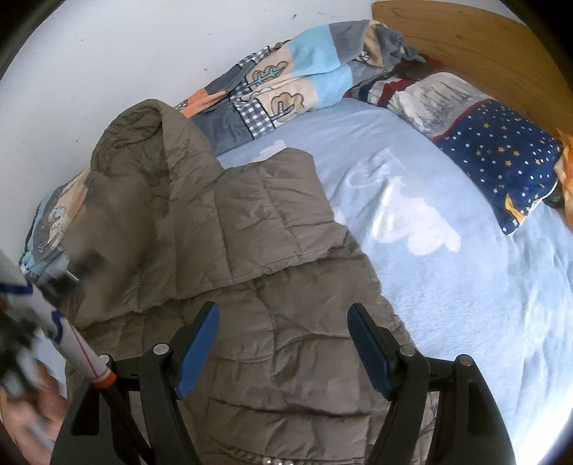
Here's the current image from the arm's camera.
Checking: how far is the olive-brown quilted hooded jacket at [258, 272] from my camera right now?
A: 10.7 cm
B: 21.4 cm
B: 21.4 cm
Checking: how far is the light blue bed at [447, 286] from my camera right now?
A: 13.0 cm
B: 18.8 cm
B: 18.8 cm
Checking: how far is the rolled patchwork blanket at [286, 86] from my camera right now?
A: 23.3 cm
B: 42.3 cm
B: 42.3 cm
